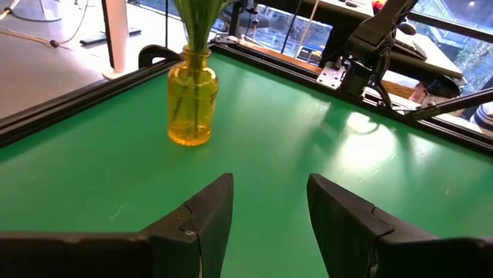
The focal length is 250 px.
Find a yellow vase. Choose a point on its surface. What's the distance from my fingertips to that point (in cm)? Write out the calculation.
Where the fingertips would meet: at (271, 186), depth: about 11.0 cm
Yellow vase: at (192, 79), depth: about 30.1 cm
Forward = object depth - fingertip depth = 30.1 - 11.0 = 19.1 cm
Right of the fingertips: about -7.7 cm
Down from the fingertips: about -9.4 cm
Distance = sqrt(forward^2 + right^2 + down^2) = sqrt(19.1^2 + (-7.7)^2 + (-9.4)^2) = 22.6 cm
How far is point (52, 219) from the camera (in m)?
0.24
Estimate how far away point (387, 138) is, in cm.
50.0
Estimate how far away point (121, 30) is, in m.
2.06
